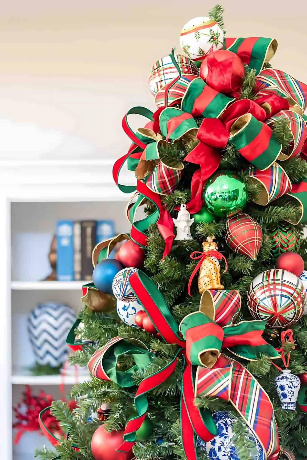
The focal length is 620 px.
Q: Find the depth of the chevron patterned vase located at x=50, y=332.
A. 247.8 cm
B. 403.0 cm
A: A.
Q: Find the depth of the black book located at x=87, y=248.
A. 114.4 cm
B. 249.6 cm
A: B.
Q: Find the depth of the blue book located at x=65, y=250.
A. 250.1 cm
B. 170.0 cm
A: A.
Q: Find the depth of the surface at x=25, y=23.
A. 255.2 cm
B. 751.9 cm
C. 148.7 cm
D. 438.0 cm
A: A.
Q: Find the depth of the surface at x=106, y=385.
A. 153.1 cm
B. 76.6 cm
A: A.
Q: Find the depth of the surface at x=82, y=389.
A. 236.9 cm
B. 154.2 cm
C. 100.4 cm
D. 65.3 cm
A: B.
